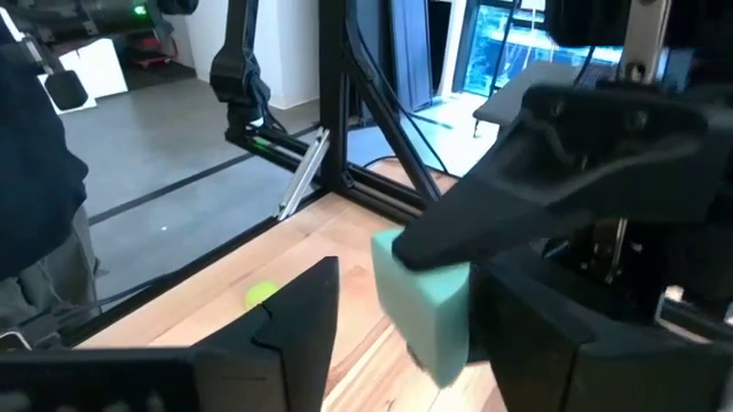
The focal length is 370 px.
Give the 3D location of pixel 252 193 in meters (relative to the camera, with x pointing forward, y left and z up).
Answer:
(2.077, 0.678, 0.067)

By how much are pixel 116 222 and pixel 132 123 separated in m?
1.278

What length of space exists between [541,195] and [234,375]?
80mm

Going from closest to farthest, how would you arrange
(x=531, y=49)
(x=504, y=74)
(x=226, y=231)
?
(x=226, y=231) < (x=531, y=49) < (x=504, y=74)

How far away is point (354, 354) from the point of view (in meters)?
0.378

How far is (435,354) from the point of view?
0.299ft

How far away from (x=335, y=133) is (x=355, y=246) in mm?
176

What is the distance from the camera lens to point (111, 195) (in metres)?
1.979

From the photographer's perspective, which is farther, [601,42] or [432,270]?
[601,42]

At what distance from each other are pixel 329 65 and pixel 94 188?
6.934 ft

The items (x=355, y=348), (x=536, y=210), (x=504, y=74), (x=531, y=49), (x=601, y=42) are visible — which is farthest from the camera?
(x=504, y=74)

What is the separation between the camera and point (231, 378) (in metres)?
0.044

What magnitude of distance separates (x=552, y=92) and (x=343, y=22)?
40.9 cm

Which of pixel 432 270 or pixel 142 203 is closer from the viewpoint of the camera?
pixel 432 270

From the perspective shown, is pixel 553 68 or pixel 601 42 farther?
pixel 553 68

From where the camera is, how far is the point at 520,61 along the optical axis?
3.053 metres

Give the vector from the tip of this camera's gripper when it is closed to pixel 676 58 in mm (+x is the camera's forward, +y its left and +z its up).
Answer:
(5, -83, 64)

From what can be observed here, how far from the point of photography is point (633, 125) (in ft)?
0.334

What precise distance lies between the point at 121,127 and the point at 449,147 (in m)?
2.373

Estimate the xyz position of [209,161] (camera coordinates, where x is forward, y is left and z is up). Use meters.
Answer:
(2.333, 1.038, 0.277)

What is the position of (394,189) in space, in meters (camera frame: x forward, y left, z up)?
(0.603, -0.034, 0.027)

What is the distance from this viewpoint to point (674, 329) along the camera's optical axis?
416 mm

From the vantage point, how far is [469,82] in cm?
342.8

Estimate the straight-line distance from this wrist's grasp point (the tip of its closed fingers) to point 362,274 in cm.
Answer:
37.0

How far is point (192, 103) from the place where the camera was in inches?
122.07

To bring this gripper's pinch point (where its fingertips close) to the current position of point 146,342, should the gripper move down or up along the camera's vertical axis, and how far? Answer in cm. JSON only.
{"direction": "down", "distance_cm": 12.0}

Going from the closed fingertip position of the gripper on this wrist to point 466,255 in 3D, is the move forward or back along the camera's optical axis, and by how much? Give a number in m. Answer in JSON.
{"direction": "back", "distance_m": 0.019}
